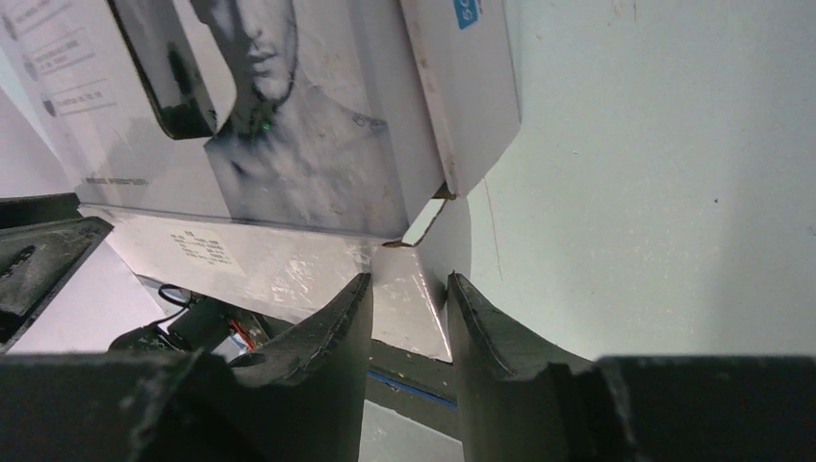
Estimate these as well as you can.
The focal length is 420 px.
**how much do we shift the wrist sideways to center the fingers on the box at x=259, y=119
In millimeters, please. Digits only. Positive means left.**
49

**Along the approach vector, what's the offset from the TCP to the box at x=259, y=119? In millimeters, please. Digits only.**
31

